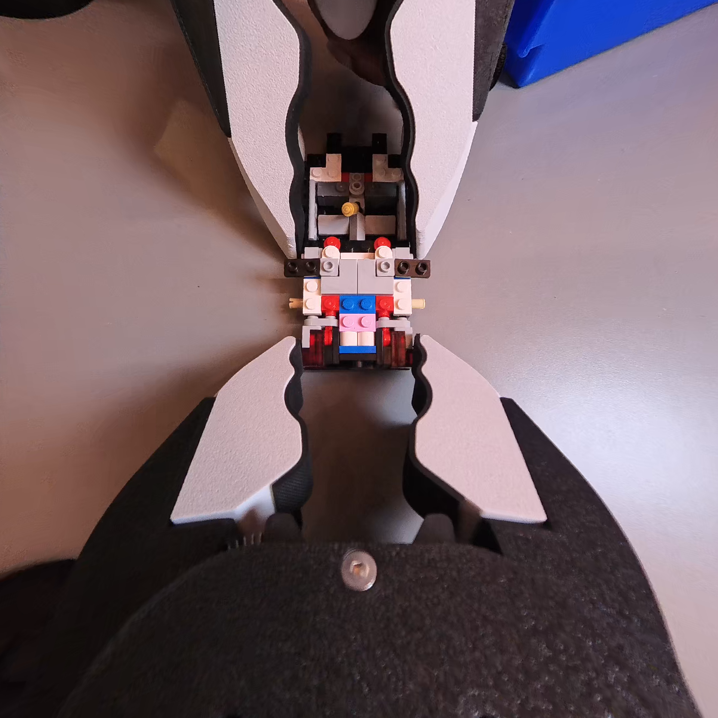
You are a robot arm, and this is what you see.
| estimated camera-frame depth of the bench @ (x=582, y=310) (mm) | 155 |
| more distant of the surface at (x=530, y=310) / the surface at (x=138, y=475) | surface at (x=530, y=310) |
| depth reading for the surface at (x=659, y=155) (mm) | 171 |
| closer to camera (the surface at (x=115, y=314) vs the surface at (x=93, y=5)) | surface at (x=115, y=314) |
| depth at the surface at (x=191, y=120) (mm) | 172 |
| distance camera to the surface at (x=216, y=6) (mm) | 93 |
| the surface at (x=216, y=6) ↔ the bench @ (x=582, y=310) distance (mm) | 191 |
